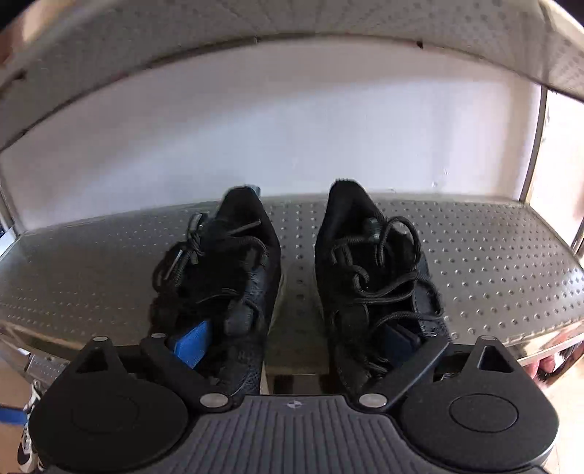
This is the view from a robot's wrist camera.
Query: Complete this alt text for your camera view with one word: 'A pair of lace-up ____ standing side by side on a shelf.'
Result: Shoes
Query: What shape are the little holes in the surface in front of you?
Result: Small and round
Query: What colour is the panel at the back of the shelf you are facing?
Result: The back panel is white.
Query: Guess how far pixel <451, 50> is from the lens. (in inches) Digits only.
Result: 9.6
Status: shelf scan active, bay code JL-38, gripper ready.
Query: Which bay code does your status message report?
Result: JL-38
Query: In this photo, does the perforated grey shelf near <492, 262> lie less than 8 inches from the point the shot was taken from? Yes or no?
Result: no
